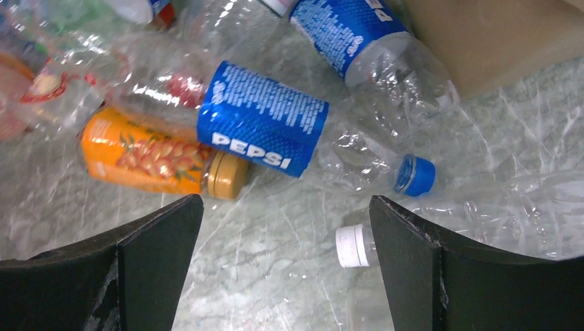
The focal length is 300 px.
- Please identify which of the spot at pixel <301, 75> and the spot at pixel <428, 81> is nearest the camera.
(1) the spot at pixel <301, 75>
(2) the spot at pixel <428, 81>
- 2
- Let me know the depth of the spot at pixel <411, 20>.
(1) 603 mm
(2) 235 mm
(3) 377 mm
- 2
- The spot at pixel <428, 81> from the spot at pixel <543, 238>, distance?
(1) 158 mm
(2) 54 mm
(3) 92 mm
(4) 31 mm
- 1
- What is the depth value of the spot at pixel <562, 28>?
(1) 27 mm
(2) 44 mm
(3) 71 mm
(4) 116 mm
- 4
- the depth at the spot at pixel <373, 131>?
(1) 330 mm
(2) 204 mm
(3) 126 mm
- 2
- How far is the spot at pixel <543, 238> from me, looking through this camera?
(1) 230 mm
(2) 158 mm
- 1
- How far from the camera would you say the spot at pixel <110, 180> is?
(1) 130 mm
(2) 219 mm
(3) 78 mm
- 2
- What is the distance between the spot at pixel <110, 180> and the spot at pixel <373, 131>, measured point to point?
(1) 194 mm
(2) 102 mm
- 1
